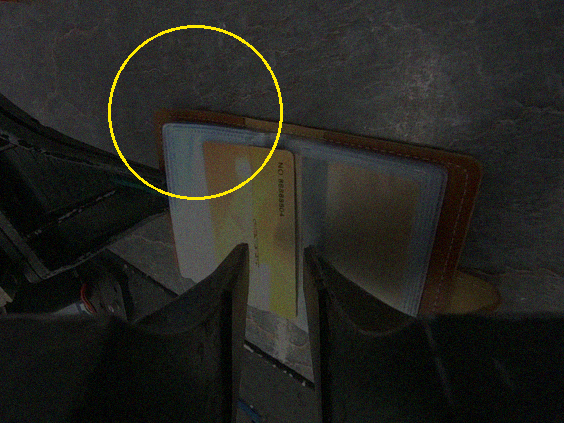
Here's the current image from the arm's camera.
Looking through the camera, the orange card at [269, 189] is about 15.3 cm away.
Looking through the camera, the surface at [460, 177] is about 11.0 cm away.
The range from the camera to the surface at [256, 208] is 16.1 cm.
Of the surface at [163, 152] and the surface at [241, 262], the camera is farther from the surface at [163, 152].
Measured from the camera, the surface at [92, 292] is 35.4 cm away.
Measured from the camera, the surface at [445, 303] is 12.4 cm away.
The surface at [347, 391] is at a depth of 6.6 cm.
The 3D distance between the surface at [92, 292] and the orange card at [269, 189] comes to 29.2 cm.
